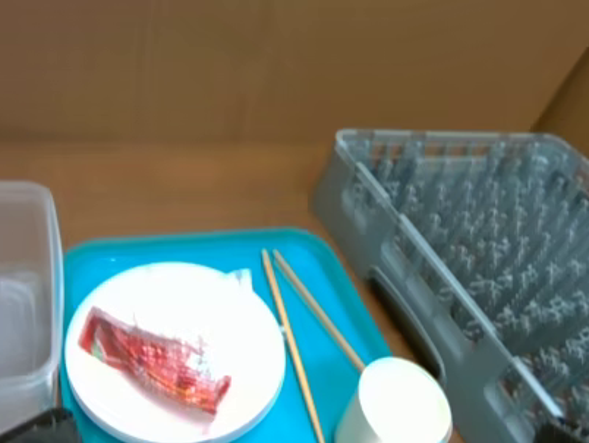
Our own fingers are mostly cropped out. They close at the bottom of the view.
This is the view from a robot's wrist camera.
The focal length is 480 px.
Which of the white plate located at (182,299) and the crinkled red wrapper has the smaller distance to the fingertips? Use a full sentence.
Between the crinkled red wrapper and the white plate located at (182,299), the end-of-arm tool is nearest to the crinkled red wrapper.
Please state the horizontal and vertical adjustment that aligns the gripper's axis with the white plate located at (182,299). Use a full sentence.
The gripper should go 12.5 cm to the left and 16.4 cm down.
